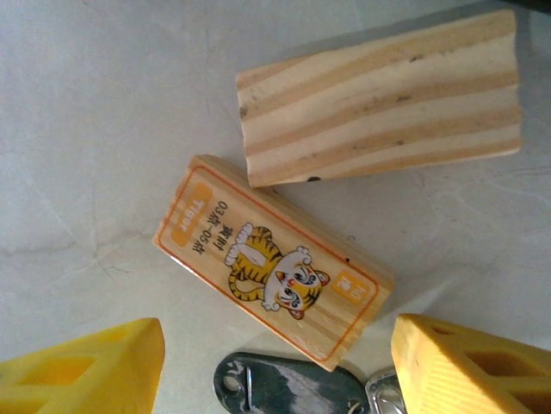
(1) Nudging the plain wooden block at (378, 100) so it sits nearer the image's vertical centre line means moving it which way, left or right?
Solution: left
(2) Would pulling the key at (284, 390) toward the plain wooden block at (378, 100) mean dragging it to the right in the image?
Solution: yes
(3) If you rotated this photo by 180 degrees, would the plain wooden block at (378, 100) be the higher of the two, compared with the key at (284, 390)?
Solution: no
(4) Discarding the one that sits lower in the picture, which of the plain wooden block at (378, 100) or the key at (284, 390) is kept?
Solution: the plain wooden block
